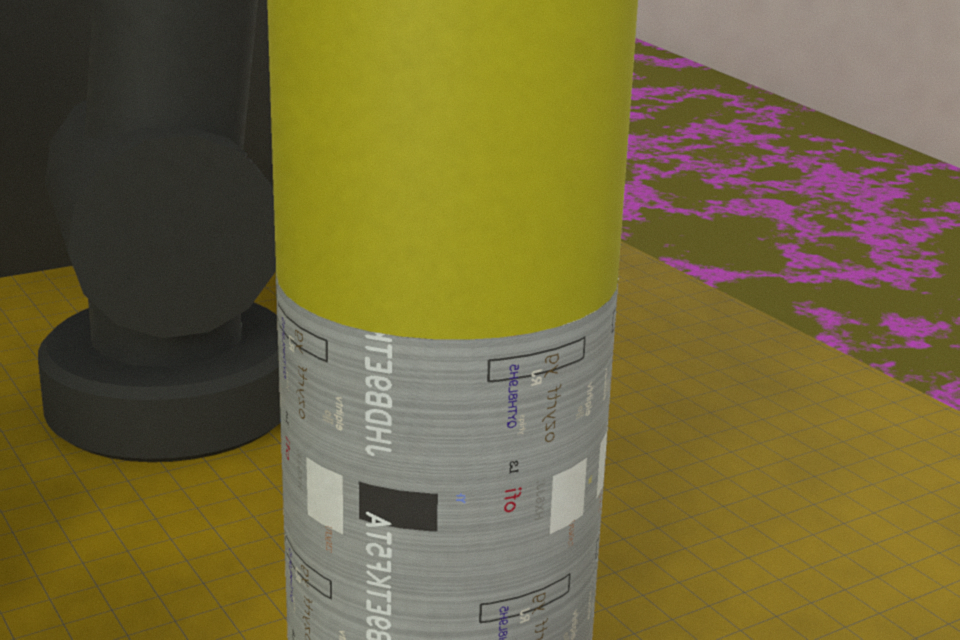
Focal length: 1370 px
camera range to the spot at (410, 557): 33.9 centimetres.
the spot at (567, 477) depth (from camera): 34.5 centimetres.
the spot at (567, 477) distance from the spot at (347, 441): 5.6 centimetres.
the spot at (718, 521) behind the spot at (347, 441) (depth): 20.9 centimetres.
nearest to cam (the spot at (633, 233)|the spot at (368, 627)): The spot at (368, 627).
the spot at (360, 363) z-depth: 32.3 centimetres.
